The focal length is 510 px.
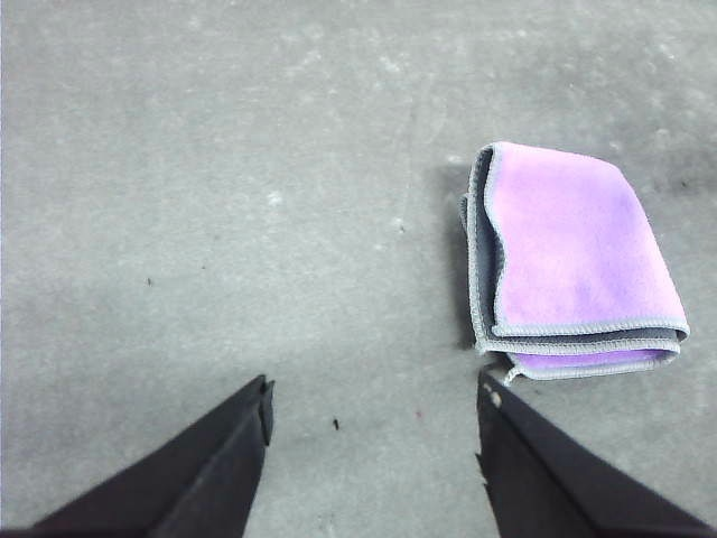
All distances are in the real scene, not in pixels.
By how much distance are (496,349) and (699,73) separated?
0.340m

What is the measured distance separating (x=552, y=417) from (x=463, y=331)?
0.066m

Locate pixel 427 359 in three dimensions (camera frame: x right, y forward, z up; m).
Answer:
(0.030, 0.282, -0.051)

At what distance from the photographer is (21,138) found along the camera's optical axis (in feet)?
0.989

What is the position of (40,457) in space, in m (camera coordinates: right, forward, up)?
(-0.151, 0.231, -0.086)

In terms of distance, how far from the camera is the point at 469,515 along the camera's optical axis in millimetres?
250

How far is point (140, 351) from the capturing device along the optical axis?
10.19 inches

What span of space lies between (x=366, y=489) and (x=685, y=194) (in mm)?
303

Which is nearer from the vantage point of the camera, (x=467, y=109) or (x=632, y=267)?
(x=632, y=267)

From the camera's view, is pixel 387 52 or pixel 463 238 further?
pixel 387 52

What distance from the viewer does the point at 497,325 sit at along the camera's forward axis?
0.269 metres

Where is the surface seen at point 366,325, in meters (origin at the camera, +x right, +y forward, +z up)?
(-0.003, 0.285, -0.032)

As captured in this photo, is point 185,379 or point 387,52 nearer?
point 185,379

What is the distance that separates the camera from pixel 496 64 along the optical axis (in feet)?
1.304

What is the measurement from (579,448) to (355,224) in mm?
233

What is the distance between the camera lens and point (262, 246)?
296 millimetres

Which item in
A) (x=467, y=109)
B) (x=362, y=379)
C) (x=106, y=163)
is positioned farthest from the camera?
(x=467, y=109)

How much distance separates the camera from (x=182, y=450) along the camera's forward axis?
0.295 ft

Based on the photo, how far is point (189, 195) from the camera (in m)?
0.303

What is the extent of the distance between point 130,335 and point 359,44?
0.860ft

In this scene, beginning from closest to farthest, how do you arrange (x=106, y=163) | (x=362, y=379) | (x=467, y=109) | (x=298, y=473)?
(x=298, y=473)
(x=362, y=379)
(x=106, y=163)
(x=467, y=109)

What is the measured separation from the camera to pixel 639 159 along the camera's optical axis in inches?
14.83

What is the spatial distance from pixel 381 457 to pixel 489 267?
119mm
